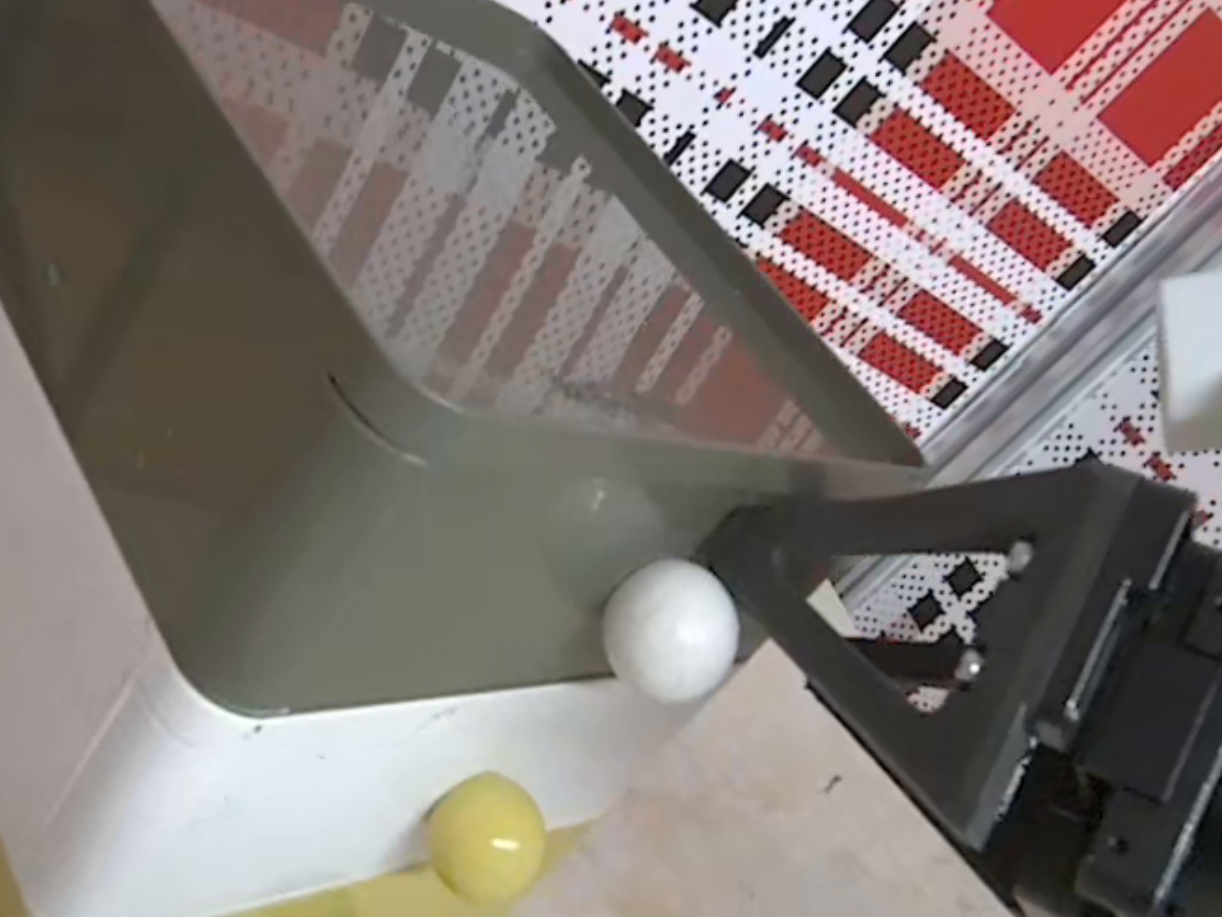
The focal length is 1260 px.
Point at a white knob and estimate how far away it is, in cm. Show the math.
Location: (669, 625)
Endpoints: (622, 583), (722, 683)
Apparent span = √((722 - 622)² + (683 - 583)²) = 141 px
True span ≈ 2.9 cm
Depth = focal length · true span / apparent span = 1260 · 2.9 / 141 = 25.9 cm
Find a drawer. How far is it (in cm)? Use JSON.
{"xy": [114, 381], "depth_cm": 23.7}
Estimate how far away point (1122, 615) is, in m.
0.22
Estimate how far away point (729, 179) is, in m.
0.68
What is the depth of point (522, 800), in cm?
30.6
